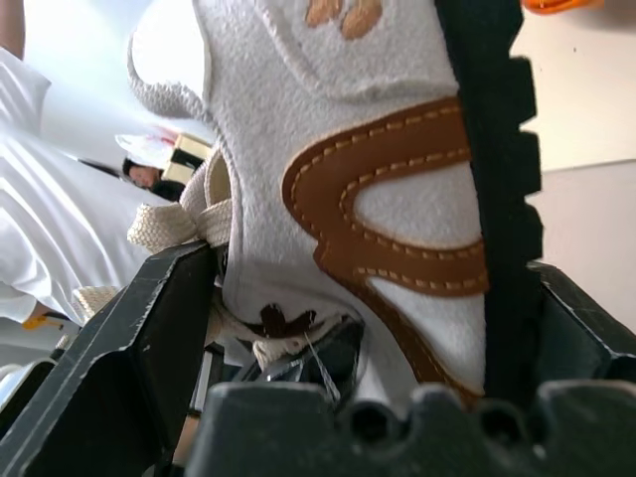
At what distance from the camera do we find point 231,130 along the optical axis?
7.1 centimetres

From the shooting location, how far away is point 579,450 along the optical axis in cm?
4.7

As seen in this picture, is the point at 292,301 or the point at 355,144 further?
the point at 292,301

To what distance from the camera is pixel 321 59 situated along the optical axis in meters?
0.065

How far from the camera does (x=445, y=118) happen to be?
0.212ft

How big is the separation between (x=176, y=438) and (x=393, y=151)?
64 mm

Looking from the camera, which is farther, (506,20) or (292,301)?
(292,301)

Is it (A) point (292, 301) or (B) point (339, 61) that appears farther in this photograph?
(A) point (292, 301)

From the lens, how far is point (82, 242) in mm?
795

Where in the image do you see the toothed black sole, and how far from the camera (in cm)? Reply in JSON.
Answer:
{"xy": [491, 148], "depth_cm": 6.7}

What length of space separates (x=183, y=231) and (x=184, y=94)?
0.030 m

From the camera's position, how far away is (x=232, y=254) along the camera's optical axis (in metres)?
0.085

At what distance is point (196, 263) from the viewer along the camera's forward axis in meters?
0.078

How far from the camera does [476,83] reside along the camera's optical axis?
64mm

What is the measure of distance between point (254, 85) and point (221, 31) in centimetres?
1.1

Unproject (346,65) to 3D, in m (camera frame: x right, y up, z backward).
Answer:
(0.005, 0.028, -0.065)

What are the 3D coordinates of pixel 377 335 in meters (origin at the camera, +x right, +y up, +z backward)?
(0.014, -0.022, -0.088)

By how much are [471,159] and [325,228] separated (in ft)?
0.092
